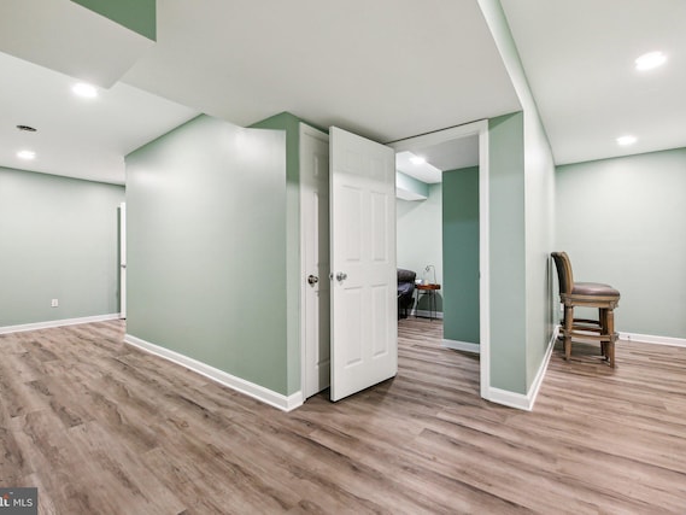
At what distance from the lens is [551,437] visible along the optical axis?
2.04 m

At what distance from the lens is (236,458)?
5.97ft

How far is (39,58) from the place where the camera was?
1.40 meters

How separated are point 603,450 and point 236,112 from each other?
124 inches

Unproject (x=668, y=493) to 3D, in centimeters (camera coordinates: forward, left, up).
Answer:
(155, -150, -109)

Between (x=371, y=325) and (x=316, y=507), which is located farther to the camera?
(x=371, y=325)

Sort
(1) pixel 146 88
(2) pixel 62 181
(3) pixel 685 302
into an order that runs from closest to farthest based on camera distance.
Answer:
(1) pixel 146 88 < (3) pixel 685 302 < (2) pixel 62 181

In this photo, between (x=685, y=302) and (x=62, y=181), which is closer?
(x=685, y=302)

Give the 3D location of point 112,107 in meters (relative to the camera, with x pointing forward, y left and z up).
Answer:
(3.03, 2.10, 1.37)

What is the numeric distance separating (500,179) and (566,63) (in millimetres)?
868

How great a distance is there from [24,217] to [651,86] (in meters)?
7.70

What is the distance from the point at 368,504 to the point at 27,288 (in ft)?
20.1

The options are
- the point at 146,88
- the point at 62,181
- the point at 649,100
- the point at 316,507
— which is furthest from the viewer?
the point at 62,181

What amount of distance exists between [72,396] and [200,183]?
2.04 meters

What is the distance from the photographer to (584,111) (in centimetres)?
310

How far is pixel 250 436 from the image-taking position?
2057mm

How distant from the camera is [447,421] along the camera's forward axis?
224 centimetres

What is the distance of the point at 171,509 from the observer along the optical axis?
1454 mm

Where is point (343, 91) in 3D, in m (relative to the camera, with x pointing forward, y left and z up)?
(2.13, 0.00, 1.06)

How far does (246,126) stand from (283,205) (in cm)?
79

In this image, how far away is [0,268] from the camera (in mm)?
4840

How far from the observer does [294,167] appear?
2487mm
